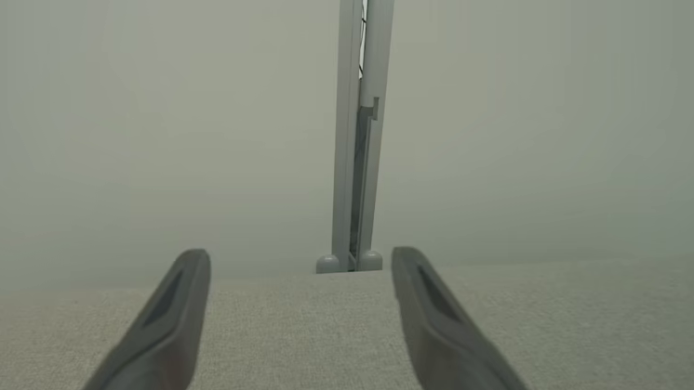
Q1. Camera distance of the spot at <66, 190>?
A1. 0.666 metres.

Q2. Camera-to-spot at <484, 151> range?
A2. 0.764 metres.

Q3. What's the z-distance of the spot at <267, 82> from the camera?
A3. 0.662 metres.

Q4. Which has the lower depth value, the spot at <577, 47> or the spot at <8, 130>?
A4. The spot at <8, 130>.

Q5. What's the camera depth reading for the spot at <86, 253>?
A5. 0.706 metres.

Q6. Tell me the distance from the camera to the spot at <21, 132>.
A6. 0.625 metres.

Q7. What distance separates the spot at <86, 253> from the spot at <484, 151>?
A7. 0.668 metres.

